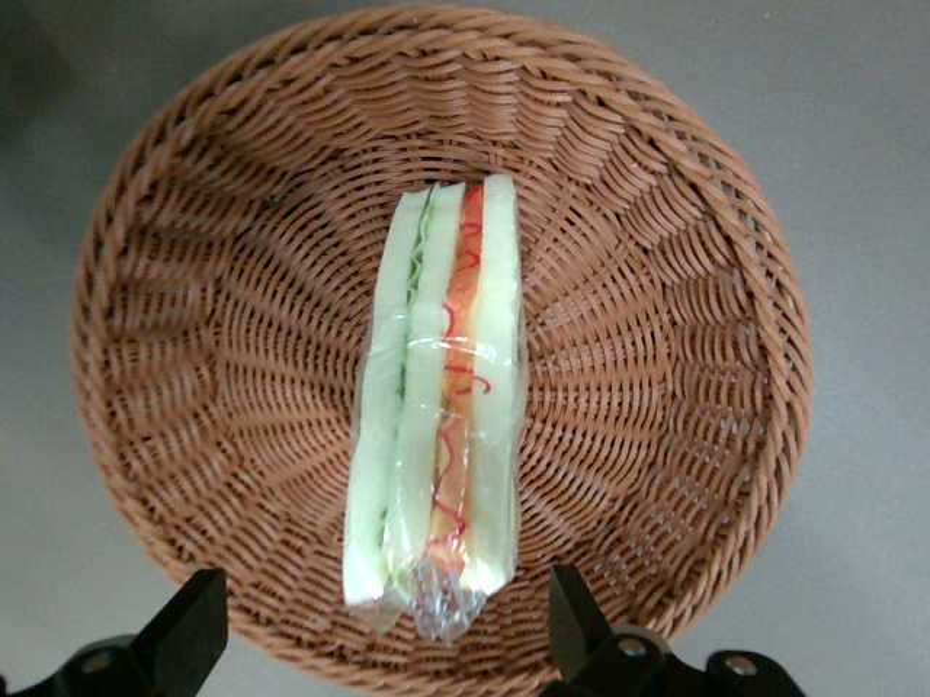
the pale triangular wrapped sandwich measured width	0.05 m
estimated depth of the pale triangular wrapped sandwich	0.17 m
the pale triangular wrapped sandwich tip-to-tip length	0.16 m
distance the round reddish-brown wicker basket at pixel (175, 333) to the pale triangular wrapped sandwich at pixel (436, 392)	0.15 m
